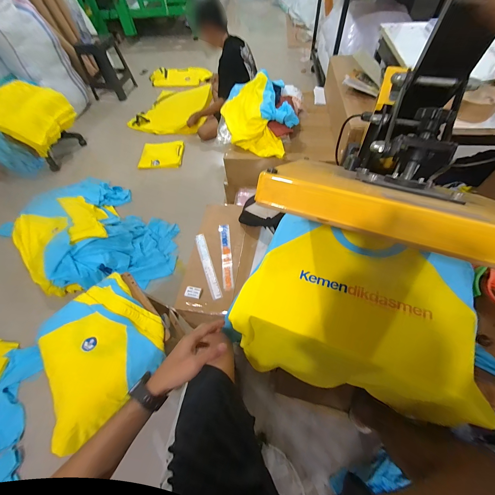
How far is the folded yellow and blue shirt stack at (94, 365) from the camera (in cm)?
68.9
